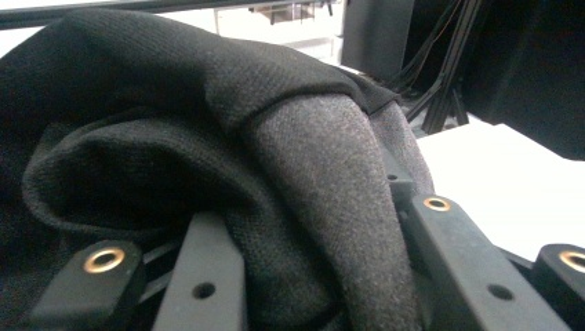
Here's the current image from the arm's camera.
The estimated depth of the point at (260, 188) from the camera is 6.9 cm.
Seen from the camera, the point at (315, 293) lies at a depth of 6.5 cm.
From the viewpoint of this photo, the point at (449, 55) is 139.1 cm away.
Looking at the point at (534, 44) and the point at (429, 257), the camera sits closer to the point at (429, 257).
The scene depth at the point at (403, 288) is 6.3 cm.
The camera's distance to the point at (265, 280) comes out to 6.5 cm.
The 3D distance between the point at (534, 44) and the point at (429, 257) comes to 155.6 cm.
